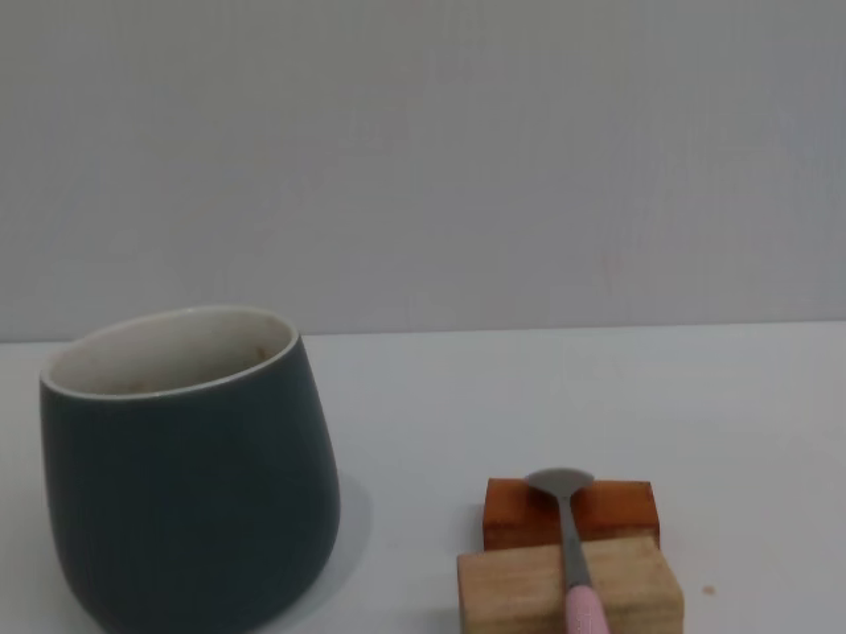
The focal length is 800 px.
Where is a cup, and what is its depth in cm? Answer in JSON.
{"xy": [187, 490], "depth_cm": 23.7}
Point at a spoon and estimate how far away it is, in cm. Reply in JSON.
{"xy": [571, 530], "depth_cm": 26.5}
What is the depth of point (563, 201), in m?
0.468
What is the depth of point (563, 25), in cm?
42.8
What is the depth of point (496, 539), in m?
0.281
